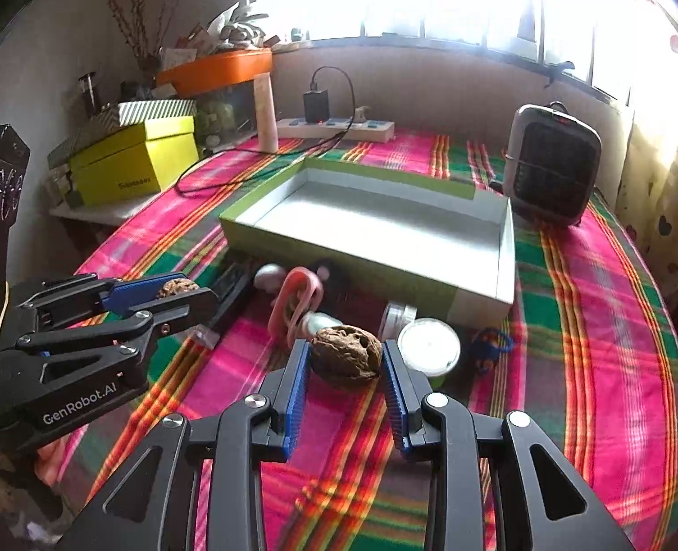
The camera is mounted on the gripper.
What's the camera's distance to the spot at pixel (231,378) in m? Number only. 0.158
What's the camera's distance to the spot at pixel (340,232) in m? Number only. 0.255
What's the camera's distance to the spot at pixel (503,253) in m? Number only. 0.207
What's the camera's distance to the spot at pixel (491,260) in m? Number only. 0.219
